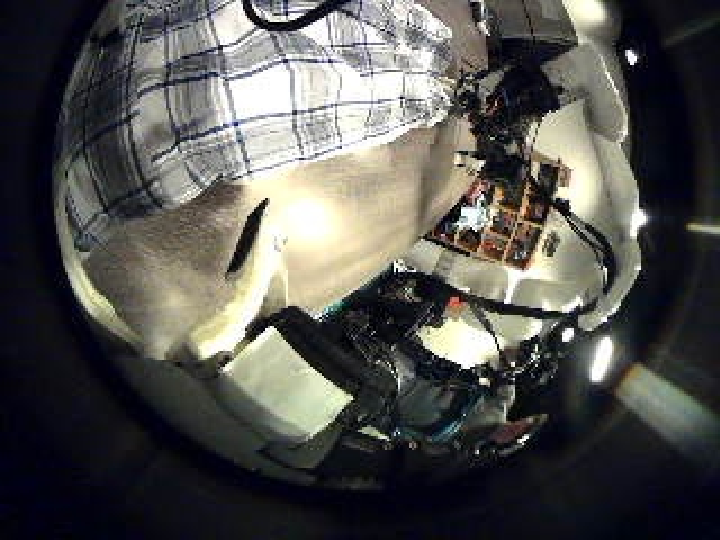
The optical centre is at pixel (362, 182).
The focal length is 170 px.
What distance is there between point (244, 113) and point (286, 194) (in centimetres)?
8.7

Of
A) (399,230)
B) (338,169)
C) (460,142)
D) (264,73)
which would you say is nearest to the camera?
(264,73)

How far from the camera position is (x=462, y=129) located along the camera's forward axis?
0.418m

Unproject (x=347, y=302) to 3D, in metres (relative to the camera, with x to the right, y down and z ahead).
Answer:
(-0.039, 0.310, 0.381)

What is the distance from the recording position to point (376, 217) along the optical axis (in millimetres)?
238

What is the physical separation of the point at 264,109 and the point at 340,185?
119mm

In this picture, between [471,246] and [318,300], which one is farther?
[471,246]

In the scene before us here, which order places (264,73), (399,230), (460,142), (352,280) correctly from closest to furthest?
(264,73) < (352,280) < (399,230) < (460,142)

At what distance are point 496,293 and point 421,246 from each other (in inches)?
9.29

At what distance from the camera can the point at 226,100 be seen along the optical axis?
0.060 metres

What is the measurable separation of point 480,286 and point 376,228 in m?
0.328

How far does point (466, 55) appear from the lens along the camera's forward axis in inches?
15.01

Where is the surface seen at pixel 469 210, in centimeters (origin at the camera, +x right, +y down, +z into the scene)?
(99.8, 26.5, 142.7)

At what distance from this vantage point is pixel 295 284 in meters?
0.168

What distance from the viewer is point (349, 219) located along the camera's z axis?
0.203 metres

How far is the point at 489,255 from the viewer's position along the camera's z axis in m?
1.948

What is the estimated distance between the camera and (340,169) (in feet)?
0.584

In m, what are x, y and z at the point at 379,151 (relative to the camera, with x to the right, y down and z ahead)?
(0.020, -0.038, 0.212)

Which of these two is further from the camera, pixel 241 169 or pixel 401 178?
pixel 401 178

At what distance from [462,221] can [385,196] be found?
157.8 cm

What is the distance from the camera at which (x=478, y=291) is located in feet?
1.033

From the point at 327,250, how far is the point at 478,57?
0.800m

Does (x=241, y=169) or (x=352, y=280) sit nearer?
(x=241, y=169)
